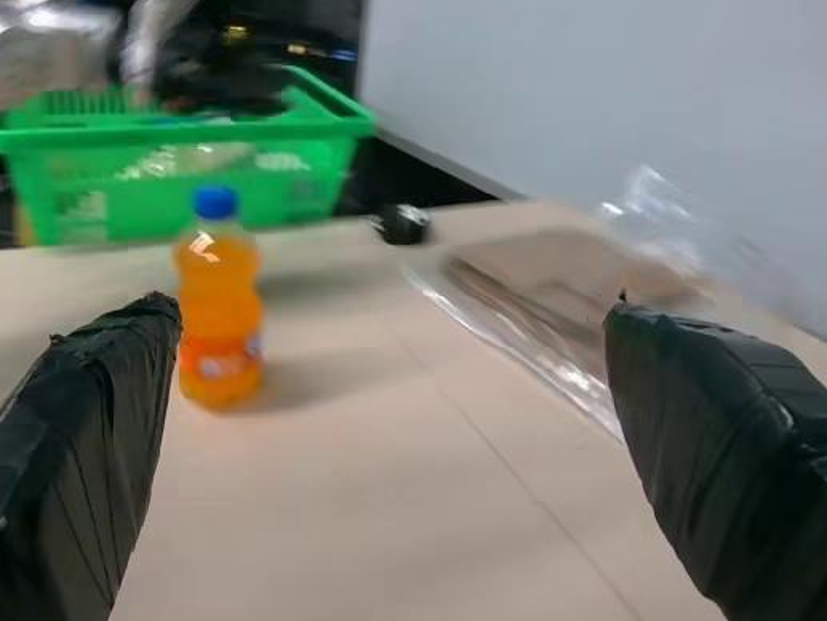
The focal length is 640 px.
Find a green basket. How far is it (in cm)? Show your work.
Location: (173, 151)
Edges: (11, 176), (358, 139)
Size in the image = sqrt((358 - 11)^2 + (176 - 139)^2) = 349 px
Actual size: about 34.7 cm
Distance from the camera = focal length * actual size / size in the image = 640 * 34.7 / 349 = 63.6 cm
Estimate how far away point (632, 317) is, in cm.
9.4
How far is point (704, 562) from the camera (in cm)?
7.4
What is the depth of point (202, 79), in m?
0.415
